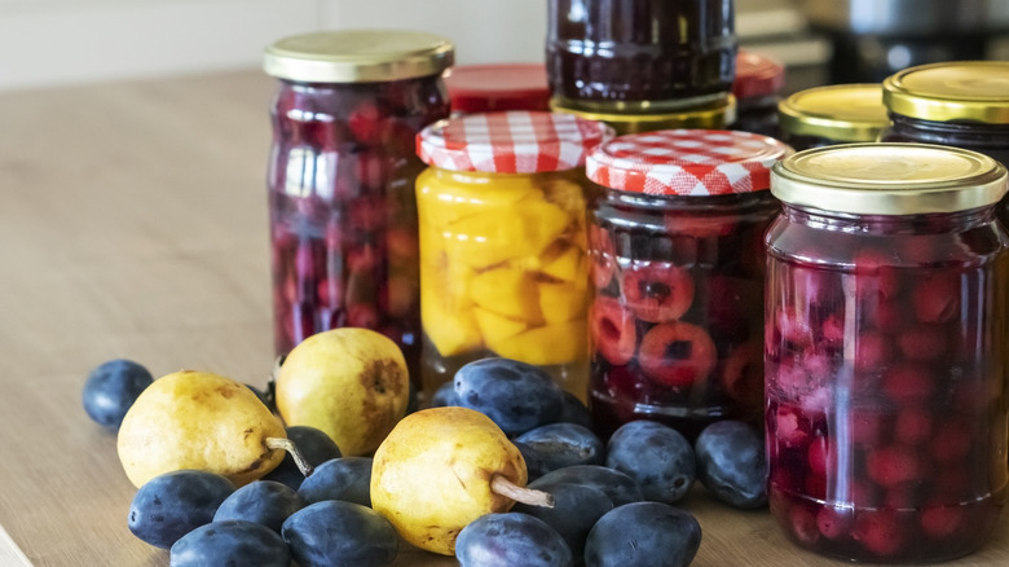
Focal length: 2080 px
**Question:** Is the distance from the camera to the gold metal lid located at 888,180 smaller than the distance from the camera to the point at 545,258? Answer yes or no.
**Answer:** yes

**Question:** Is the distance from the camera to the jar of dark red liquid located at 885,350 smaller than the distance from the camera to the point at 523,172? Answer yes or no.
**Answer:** yes

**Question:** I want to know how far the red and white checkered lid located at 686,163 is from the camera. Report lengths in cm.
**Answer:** approximately 82.3 centimetres

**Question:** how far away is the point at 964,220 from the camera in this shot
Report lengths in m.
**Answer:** approximately 0.745 metres

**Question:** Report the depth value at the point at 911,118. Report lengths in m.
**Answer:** approximately 0.830 metres

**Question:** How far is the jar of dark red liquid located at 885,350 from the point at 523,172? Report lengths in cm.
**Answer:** approximately 19.1 centimetres

